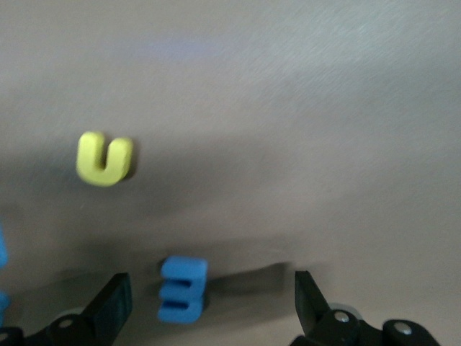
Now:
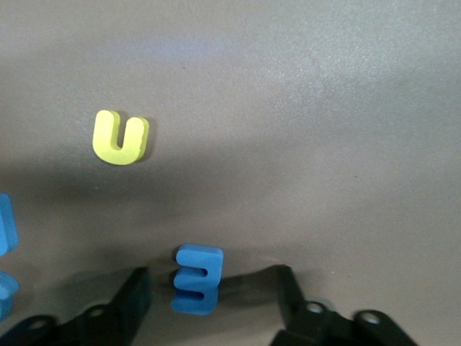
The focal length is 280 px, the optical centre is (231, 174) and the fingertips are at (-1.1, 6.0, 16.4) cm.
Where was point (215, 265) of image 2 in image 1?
[198, 277]
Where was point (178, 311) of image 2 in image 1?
[164, 319]
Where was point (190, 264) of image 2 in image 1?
[173, 278]
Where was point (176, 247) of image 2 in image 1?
[162, 256]
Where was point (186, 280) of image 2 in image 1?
[170, 292]
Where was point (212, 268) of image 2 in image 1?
[195, 280]
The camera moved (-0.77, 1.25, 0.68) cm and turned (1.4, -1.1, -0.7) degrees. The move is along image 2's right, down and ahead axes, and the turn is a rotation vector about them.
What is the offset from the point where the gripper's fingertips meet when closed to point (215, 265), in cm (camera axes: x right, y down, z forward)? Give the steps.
Match in image 1: (198, 277)
Lens distortion: small
With the camera's turn undone = (198, 277) rotated by (-1.4, 1.1, 0.7) degrees = (202, 284)
Shift in y = 284 - 265 = 19 px
Pixels from centre = 284 - 174 = 110 px
Depth = (focal length · move down - pixels from centre · move ahead) / shift = (280 · 1.25 - 110 · 0.68) / 19 = (350 - 74.8) / 19 = 275.2 / 19 = 14.5 cm
Right of the camera = (x - centre x) · depth / focal length = (215 - 231) · 14.5 / 280 = -0.8 cm
Down from the camera = (y - centre y) · depth / focal length = (265 - 174) · 14.5 / 280 = 4.7 cm
From the fingertips = (right, down, depth) - fingertips = (-0.8, 4.7, 14.5) - (-1.1, 6.0, 16.4) = (0.3, -1.3, -1.9) cm
Between the fingers? maybe
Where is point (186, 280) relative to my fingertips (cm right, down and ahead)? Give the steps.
Match in image 1: (170, 292)
Lens distortion: small
With the camera's turn undone = (170, 292) rotated by (-1.4, 1.1, 0.7) degrees = (174, 299)
Shift in y = 299 - 280 = 19 px
Pixels from centre = 299 - 174 = 125 px
Depth = (focal length · move down - pixels from centre · move ahead) / shift = (280 · 1.25 - 125 · 0.68) / 19 = (350 - 85) / 19 = 265 / 19 = 13.9 cm
Right of the camera = (x - centre x) · depth / focal length = (186 - 231) · 13.9 / 280 = -2.2 cm
Down from the camera = (y - centre y) · depth / focal length = (280 - 174) · 13.9 / 280 = 5.3 cm
From the fingertips = (right, down, depth) - fingertips = (-2.2, 5.3, 13.9) - (-1.1, 6.0, 16.4) = (-1.1, -0.7, -2.5) cm
Between the fingers? yes
